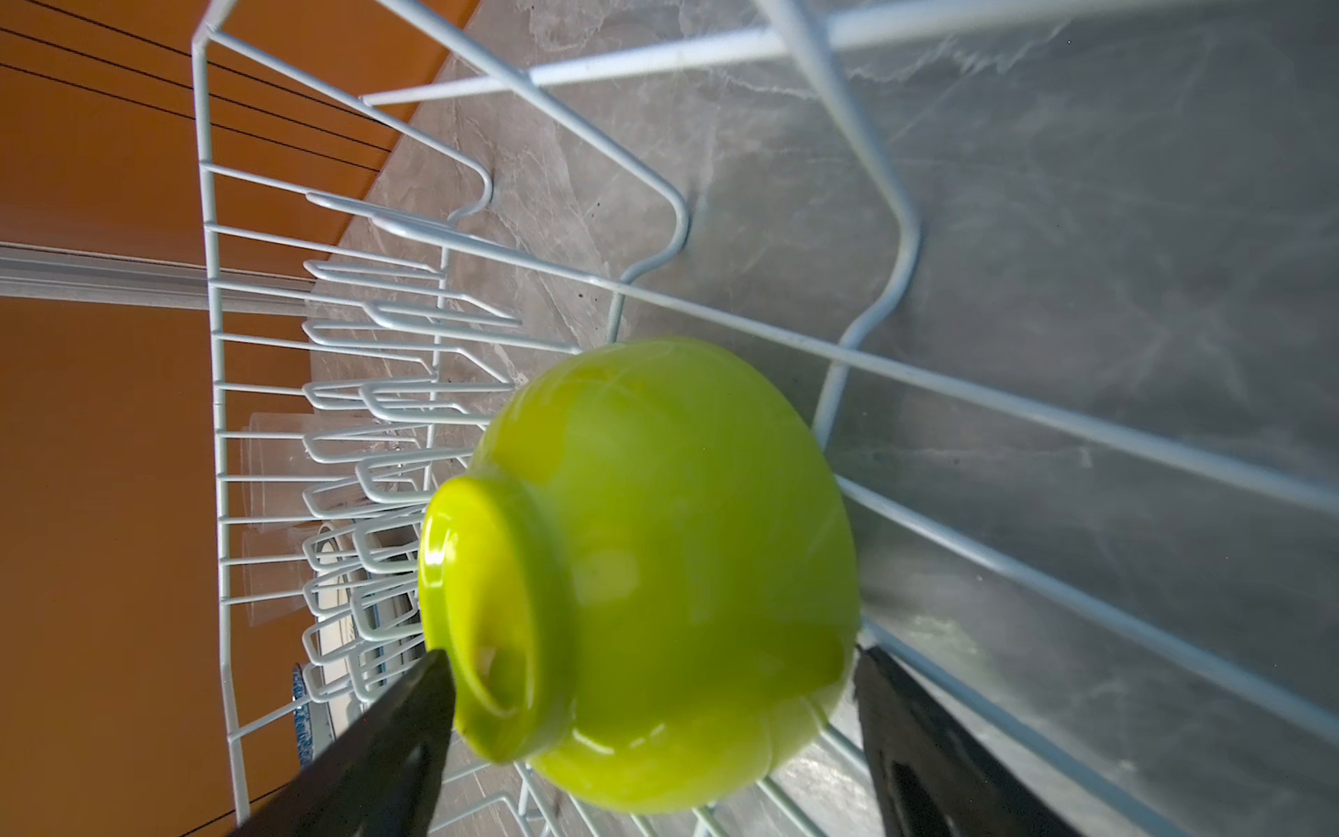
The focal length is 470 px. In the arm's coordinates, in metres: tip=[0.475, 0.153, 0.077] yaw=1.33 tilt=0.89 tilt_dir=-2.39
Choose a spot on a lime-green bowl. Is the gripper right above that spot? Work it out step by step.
Lime-green bowl: at (639, 597)
Going straight down, the gripper lands at: (647, 674)
Gap right in the image ≈ 0.009 m
Gap up in the image ≈ 0.021 m
Image right, in the arm's axes = (cos(yaw), sin(yaw)) = (cos(1.33), sin(1.33)) = (0.238, 0.971)
Image up, in the arm's axes = (-sin(yaw), cos(yaw)) = (-0.971, 0.238)
Move = gap right × image right + gap up × image up = 0.009 × (0.238, 0.971) + 0.021 × (-0.971, 0.238) = (-0.018, 0.014) m
New position = tip + move = (0.475, 0.153) + (-0.018, 0.014) = (0.457, 0.167) m
Length of the move = √((-0.018)² + 0.014²) = 0.023 m
Lined up (within 0.02 m)? 0.023 ≥ 0.02, so no
